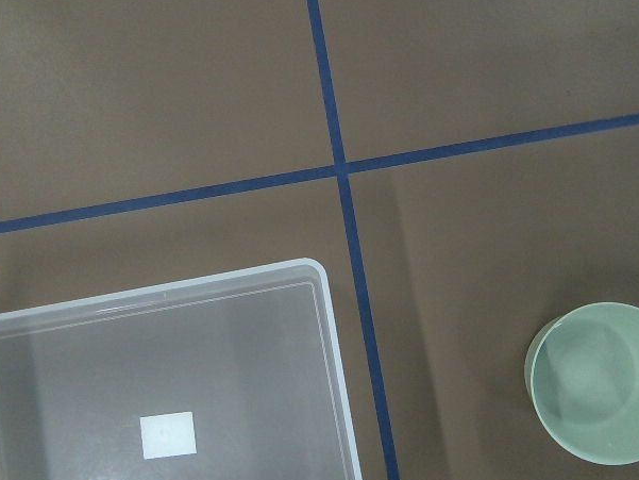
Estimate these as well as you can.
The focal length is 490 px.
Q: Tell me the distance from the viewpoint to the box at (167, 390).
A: About 41.7 centimetres
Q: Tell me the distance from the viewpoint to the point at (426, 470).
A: About 40.5 centimetres
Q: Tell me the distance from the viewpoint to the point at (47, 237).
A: About 43.3 centimetres
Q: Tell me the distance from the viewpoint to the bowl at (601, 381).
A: About 40.5 centimetres
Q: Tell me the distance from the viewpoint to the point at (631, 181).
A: About 41.5 centimetres
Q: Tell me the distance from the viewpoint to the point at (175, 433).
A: About 41.4 centimetres
